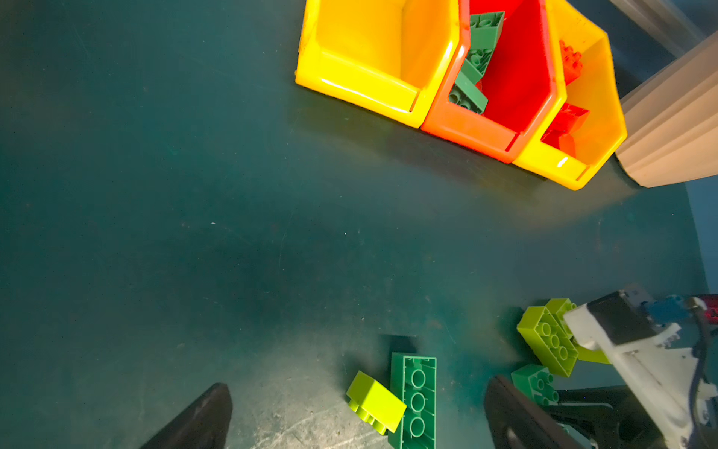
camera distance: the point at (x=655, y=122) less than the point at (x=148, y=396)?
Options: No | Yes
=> No
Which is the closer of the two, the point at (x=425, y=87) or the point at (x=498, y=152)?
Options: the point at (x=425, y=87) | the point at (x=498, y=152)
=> the point at (x=425, y=87)
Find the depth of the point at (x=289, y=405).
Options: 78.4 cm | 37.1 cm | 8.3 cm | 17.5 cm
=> 17.5 cm
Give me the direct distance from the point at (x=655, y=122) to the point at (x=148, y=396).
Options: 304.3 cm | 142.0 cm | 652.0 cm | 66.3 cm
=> 66.3 cm
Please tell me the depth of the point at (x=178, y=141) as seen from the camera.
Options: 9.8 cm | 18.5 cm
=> 18.5 cm
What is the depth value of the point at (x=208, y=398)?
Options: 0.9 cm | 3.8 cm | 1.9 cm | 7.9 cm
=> 7.9 cm
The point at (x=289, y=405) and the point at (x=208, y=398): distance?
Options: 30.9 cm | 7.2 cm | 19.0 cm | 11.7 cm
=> 11.7 cm
